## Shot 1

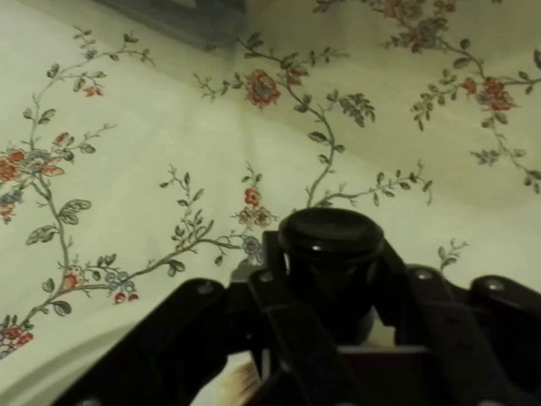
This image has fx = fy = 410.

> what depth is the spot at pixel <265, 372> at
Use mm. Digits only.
108
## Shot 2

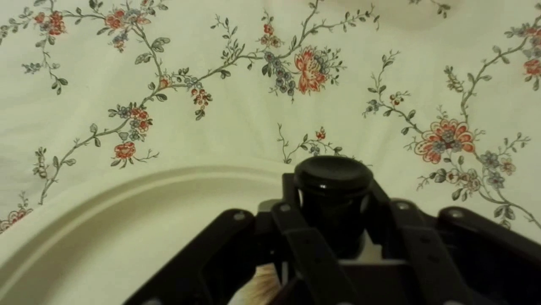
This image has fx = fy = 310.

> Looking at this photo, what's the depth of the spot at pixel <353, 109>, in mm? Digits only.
249
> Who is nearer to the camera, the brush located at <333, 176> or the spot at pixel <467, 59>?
brush located at <333, 176>
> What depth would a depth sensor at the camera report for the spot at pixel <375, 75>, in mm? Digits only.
254
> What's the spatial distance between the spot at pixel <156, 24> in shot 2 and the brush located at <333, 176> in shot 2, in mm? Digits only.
216
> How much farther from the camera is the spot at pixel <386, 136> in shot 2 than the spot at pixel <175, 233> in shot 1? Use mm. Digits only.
32
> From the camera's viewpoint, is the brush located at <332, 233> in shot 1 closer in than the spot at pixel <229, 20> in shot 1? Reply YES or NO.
YES.
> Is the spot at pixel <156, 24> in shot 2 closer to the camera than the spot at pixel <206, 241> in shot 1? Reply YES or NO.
NO.
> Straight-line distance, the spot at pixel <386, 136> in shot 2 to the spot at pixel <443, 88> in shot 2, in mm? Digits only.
63
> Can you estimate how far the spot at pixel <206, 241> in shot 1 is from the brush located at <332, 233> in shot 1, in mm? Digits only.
86
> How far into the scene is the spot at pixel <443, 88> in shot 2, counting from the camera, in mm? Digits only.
249
